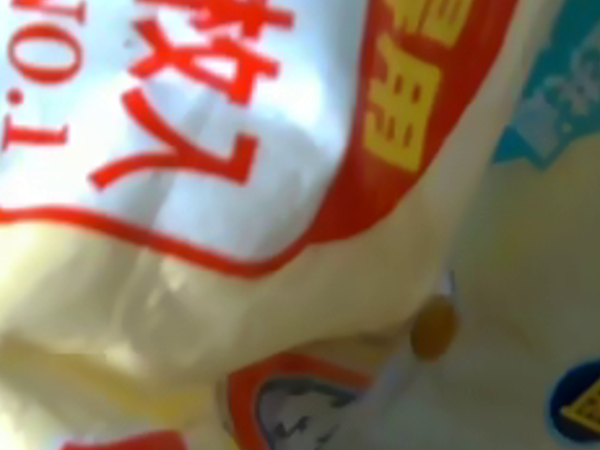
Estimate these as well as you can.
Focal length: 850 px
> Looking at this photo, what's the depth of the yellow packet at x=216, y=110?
Depth: 2.5 in.
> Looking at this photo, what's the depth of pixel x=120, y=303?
Depth: 2.4 in.
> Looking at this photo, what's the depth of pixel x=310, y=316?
Depth: 2.7 in.
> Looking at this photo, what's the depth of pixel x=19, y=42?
Depth: 2.4 in.
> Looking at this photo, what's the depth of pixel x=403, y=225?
Depth: 2.8 in.
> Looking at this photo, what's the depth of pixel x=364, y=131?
Depth: 2.6 in.
